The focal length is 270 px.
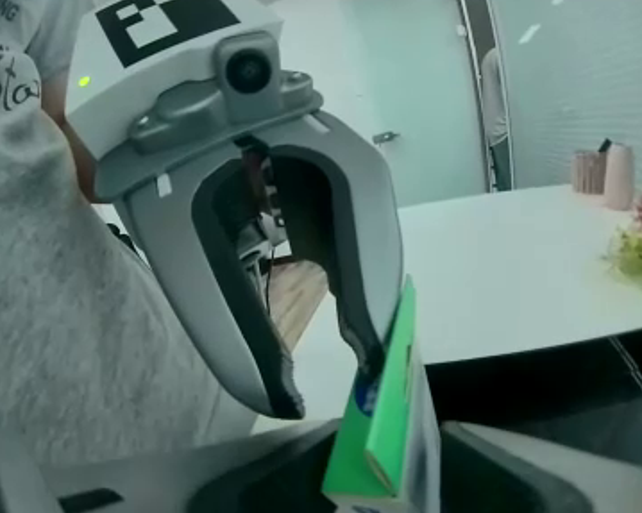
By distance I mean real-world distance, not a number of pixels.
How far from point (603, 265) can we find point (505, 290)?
0.144m

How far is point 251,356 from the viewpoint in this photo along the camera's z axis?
0.092 m

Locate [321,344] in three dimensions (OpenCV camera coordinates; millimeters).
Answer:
(-2, 100, 301)

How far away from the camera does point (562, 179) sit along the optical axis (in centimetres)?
66.4

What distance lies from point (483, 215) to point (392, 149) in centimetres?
193.5

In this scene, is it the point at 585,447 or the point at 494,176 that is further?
the point at 494,176

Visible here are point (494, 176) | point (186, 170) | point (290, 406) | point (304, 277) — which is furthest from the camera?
point (304, 277)

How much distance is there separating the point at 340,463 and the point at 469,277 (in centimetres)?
31.1

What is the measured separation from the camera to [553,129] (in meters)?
0.664

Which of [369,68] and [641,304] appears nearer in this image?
[641,304]

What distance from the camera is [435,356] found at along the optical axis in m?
0.215

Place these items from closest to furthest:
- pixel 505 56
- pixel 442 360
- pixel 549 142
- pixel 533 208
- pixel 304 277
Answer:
pixel 442 360
pixel 533 208
pixel 549 142
pixel 505 56
pixel 304 277

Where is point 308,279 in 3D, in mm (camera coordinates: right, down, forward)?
(-121, 216, 2561)

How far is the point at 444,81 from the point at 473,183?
88.6cm

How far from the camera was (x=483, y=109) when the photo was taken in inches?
69.79

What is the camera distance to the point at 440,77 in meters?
1.844

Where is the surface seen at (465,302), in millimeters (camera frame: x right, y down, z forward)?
(160, 51, 266)

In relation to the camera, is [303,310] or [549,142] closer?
[549,142]

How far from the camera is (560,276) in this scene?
237 millimetres

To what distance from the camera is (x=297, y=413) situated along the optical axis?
8.7cm

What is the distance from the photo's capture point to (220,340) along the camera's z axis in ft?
0.310

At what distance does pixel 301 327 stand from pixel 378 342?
1.797m

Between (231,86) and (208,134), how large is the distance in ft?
0.083
